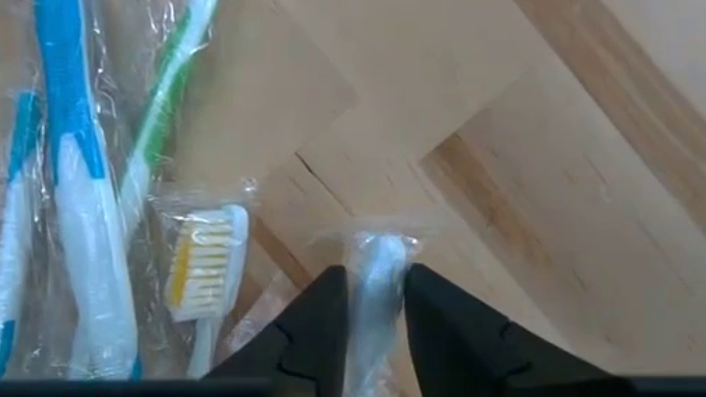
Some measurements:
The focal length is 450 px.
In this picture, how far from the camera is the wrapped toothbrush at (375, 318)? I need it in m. In camera coordinates, the wrapped toothbrush at (375, 318) has a depth of 0.109 m.
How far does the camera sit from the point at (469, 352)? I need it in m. From the lens, the point at (469, 352) is about 0.068 m away.
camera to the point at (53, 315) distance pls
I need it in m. Looking through the camera, the point at (53, 315) is about 0.112 m away.
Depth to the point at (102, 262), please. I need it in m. The range from the camera to the point at (102, 262) is 0.100 m.
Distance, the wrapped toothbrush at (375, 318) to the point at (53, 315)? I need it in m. The Euclidean distance from the wrapped toothbrush at (375, 318) to the point at (53, 315) measures 0.082 m.
